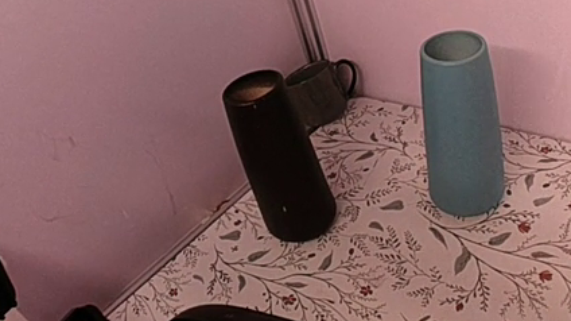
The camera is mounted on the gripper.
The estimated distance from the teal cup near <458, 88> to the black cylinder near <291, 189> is 226 mm.
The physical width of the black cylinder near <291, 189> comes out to 81 mm.
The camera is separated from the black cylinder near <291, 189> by 539 mm.
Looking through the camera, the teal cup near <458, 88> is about 432 mm away.
